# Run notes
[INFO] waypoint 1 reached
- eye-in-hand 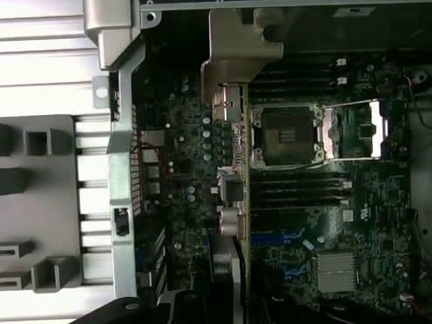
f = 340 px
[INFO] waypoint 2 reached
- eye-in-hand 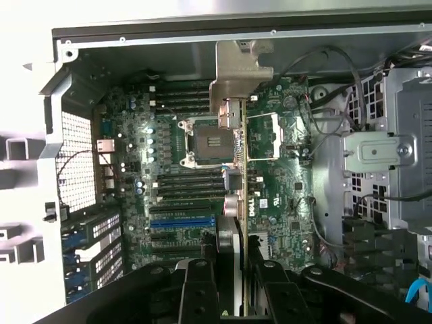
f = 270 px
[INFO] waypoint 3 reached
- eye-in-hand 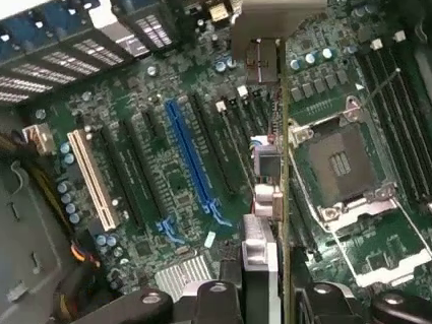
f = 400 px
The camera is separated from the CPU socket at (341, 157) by 339 millimetres.
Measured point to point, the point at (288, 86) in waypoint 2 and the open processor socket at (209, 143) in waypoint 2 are 145 millimetres apart.
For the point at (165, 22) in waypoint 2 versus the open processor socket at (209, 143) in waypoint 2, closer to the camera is the point at (165, 22) in waypoint 2.
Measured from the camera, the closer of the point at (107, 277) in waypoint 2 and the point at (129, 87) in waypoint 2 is the point at (107, 277) in waypoint 2.
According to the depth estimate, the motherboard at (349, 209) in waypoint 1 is 402 millimetres from the camera.
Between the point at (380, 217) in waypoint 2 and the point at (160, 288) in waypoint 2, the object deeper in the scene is the point at (380, 217) in waypoint 2.
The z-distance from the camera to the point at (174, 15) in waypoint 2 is 402 millimetres.
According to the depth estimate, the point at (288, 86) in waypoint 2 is 394 millimetres from the camera.
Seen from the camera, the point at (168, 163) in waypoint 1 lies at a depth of 394 millimetres.
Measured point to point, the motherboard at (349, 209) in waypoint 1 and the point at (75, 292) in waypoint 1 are 346 millimetres apart.
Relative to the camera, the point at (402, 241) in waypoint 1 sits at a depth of 404 millimetres.
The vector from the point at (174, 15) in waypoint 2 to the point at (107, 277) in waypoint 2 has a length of 384 millimetres.
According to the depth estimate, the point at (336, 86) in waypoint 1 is 397 millimetres from the camera.
